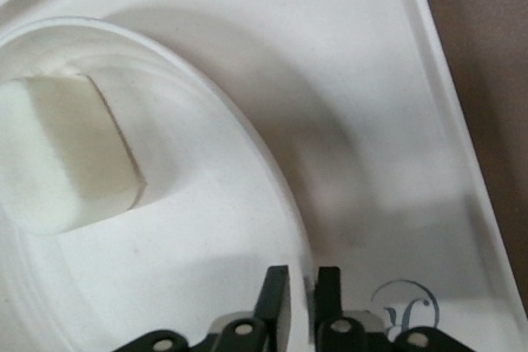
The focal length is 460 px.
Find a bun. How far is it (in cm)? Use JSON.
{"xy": [57, 153], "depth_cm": 16.6}
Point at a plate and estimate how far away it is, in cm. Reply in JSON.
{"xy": [187, 243], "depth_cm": 19.0}
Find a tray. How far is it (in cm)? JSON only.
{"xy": [341, 20], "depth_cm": 15.3}
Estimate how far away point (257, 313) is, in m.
0.127
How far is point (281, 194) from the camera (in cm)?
15.9
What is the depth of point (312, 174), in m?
0.167
